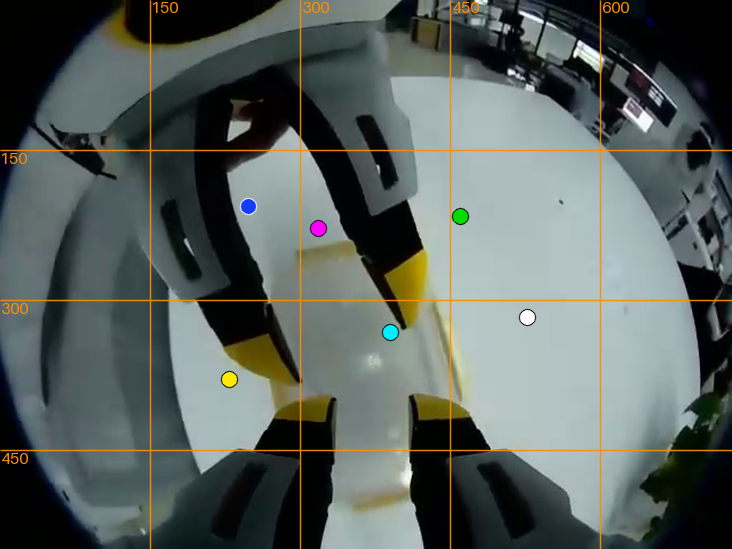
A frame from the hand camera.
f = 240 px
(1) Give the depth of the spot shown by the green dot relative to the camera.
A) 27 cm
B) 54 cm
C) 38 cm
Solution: A
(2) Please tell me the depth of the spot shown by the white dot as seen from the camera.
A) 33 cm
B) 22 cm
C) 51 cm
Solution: B
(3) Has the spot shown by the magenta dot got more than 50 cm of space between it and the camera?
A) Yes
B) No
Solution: B
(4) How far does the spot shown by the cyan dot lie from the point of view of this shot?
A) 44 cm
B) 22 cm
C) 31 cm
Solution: B
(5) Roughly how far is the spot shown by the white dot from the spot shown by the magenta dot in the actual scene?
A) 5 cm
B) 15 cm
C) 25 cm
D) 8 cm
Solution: C
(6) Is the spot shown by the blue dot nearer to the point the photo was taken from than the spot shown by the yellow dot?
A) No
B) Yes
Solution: A
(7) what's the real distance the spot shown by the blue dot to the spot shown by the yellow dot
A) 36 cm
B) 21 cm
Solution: B
